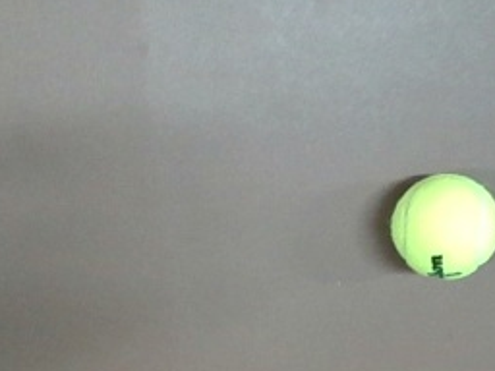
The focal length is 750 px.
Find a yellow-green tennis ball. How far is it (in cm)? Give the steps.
Location: (445, 221)
Opposite edges: (404, 259), (488, 192)
Span in pixels = √((488 − 404)² + (259 − 192)²) = 107 px
Physical span ≈ 6.6 cm
Distance = focal length × physical span ÷ span in pixels = 750 × 6.6 ÷ 107 = 46.3 cm
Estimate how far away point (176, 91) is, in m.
0.469
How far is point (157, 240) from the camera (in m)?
0.493
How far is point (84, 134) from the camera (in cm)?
46.9
